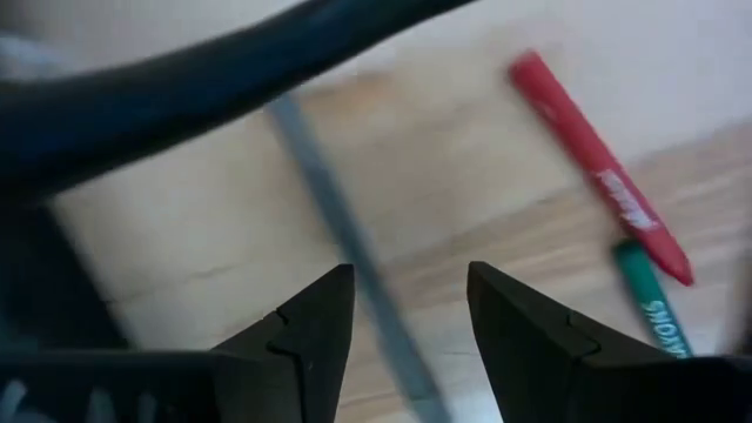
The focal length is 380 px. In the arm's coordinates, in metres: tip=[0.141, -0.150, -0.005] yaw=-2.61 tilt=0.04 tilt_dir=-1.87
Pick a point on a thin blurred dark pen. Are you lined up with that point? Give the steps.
Thin blurred dark pen: pixel (351, 254)
Spot straight below the gripper: (410, 265)
Gap right in the image ≈ -0.019 m
Gap up in the image ≈ 0.004 m
Image right, in the arm's axes = (cos(yaw), sin(yaw)) = (cos(-2.61), sin(-2.61)) = (-0.862, -0.507)
Image up, in the arm's axes = (-sin(yaw), cos(yaw)) = (0.507, -0.862)
Move = gap right × image right + gap up × image up = -0.019 × (-0.862, -0.507) + 0.004 × (0.507, -0.862) = (0.018, 0.006) m
Goal = tip + move = (0.141, -0.150) + (0.018, 0.006) = (0.159, -0.144) m
Length of the move = √(0.018² + 0.006²) = 0.019 m
Lined up (within 0.02 m)? 0.019 < 0.02, so yes
